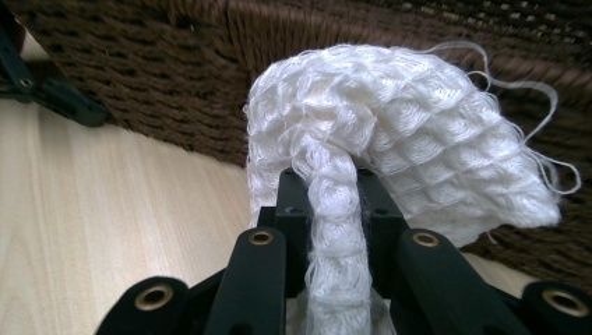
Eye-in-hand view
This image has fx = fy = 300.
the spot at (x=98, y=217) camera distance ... 19.3 centimetres
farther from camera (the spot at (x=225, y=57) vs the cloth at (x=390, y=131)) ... the spot at (x=225, y=57)
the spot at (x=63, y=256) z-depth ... 17.8 centimetres
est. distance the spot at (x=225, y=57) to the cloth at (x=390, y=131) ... 8.2 centimetres
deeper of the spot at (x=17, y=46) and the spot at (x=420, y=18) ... the spot at (x=420, y=18)
